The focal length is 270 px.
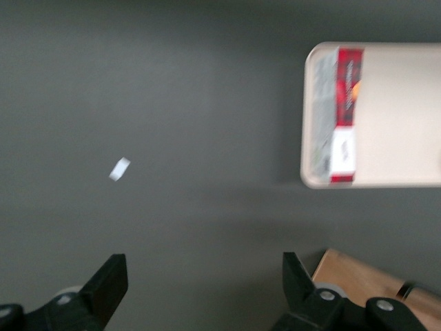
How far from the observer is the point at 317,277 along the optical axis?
1.753 ft

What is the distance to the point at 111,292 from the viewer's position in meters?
0.128

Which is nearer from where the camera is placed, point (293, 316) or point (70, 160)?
point (293, 316)

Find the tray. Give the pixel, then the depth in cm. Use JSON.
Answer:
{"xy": [404, 110], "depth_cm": 51.9}

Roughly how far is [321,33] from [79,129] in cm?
48.2

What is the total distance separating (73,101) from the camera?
0.484 metres

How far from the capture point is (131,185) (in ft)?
1.680

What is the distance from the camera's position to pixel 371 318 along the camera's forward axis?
0.092m

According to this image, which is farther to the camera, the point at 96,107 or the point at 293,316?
the point at 96,107

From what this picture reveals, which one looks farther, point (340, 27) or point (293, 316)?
point (340, 27)

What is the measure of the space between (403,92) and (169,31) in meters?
0.456

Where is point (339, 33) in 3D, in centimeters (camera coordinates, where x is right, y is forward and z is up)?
(21.7, 49.3, 25.1)

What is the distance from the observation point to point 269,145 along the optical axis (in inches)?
20.34

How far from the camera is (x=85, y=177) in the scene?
50.5 cm

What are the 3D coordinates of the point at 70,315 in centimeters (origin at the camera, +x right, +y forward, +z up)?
(-5.4, 9.3, -5.1)

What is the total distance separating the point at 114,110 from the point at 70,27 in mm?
157

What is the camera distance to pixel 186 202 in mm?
523

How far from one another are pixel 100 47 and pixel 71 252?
394mm
